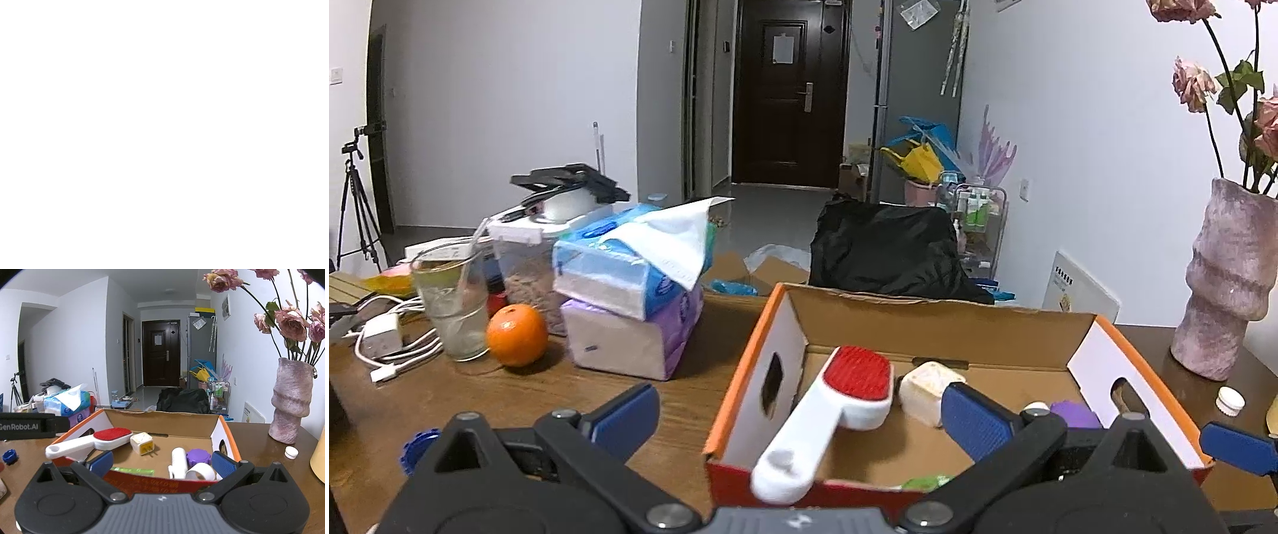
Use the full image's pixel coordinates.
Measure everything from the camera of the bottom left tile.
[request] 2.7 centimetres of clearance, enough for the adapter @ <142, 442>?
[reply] Nope.
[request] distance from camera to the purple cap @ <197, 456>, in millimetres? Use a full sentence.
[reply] The depth of the purple cap @ <197, 456> is 295 millimetres.
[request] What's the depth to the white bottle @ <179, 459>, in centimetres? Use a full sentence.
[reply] Measured from the camera, the white bottle @ <179, 459> is 27.3 centimetres away.
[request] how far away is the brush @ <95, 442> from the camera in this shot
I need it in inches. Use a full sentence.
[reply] The brush @ <95, 442> lies at roughly 10.8 inches from the camera.
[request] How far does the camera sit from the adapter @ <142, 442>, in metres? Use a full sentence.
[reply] The adapter @ <142, 442> lies at roughly 0.319 metres from the camera.
